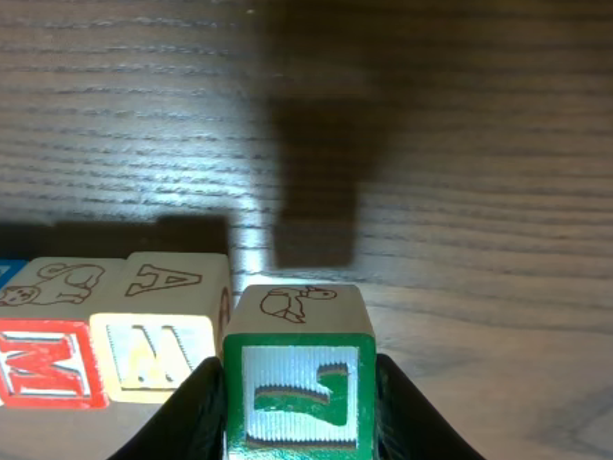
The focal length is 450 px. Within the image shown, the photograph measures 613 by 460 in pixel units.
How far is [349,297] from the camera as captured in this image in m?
0.102

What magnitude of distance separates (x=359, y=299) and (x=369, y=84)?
0.175 ft

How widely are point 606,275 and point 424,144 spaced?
7.3cm

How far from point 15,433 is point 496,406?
0.592 ft

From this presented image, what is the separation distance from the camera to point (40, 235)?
130 mm

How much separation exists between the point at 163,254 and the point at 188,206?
0.054ft

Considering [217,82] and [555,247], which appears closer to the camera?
[217,82]

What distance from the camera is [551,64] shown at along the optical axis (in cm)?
11.1

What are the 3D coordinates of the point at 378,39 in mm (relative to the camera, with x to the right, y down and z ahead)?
(17, -46, 108)

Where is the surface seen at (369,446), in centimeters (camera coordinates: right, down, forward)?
(1.2, 4.3, 8.9)

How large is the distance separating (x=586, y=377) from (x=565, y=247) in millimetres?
55

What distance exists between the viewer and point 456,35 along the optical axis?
108 mm

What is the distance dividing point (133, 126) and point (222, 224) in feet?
0.118

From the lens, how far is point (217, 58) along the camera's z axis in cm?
10.9

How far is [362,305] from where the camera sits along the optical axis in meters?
0.099

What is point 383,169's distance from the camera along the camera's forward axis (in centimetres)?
12.3

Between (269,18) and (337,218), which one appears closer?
(269,18)

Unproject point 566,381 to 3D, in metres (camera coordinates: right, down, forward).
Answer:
(0.090, 0.053, 0.157)

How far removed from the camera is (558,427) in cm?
16.7

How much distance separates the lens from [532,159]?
122mm
